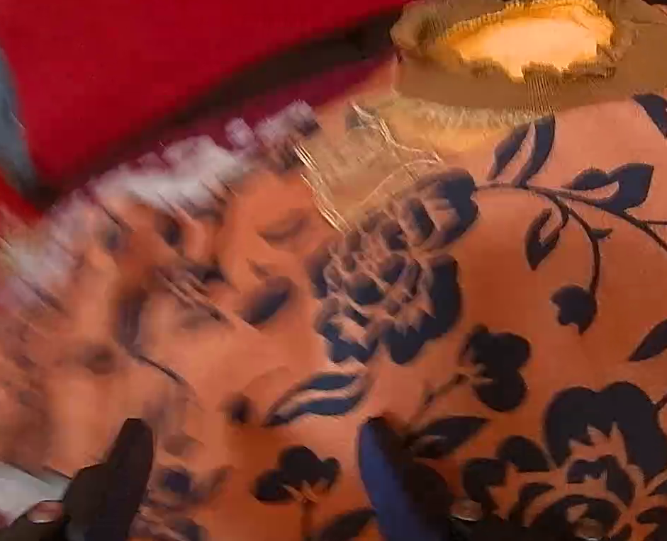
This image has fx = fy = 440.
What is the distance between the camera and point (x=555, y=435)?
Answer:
Estimated at 9.7 cm.
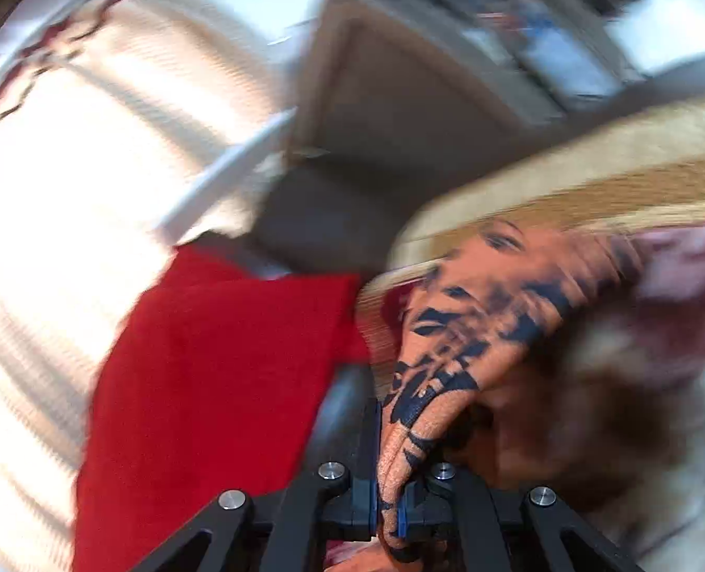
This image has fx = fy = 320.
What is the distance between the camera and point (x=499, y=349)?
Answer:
Estimated at 6.5 cm.
